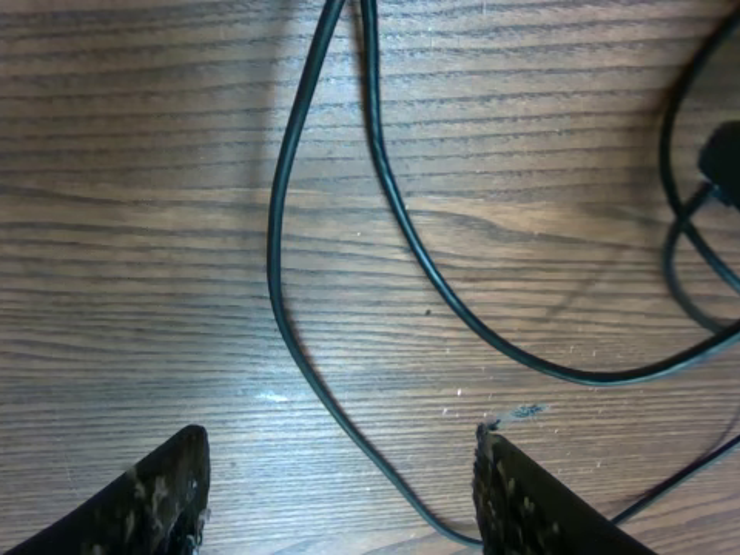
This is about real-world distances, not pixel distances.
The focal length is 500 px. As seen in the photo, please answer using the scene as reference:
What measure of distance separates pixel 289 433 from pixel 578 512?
0.517 ft

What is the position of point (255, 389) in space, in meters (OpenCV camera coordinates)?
(-0.045, 0.044, 0.194)

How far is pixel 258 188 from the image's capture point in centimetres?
16.6

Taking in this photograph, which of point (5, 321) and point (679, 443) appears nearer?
point (5, 321)

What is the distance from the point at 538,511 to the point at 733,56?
20.0 centimetres

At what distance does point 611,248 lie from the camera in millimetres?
209

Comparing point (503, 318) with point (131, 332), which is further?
point (503, 318)

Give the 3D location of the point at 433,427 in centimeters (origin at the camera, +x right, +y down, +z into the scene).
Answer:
(2.8, 6.7, 22.3)

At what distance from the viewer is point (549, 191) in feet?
0.632

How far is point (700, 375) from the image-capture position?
251mm

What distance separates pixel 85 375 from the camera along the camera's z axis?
6.92 inches

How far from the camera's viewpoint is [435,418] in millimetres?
221

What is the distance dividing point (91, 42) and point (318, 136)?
71 mm

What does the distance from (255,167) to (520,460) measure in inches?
4.81

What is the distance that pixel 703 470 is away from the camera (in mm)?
280

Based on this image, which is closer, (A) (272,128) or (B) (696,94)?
(A) (272,128)

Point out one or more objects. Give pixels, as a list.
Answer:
- single strand (285, 329)

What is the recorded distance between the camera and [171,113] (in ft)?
0.496
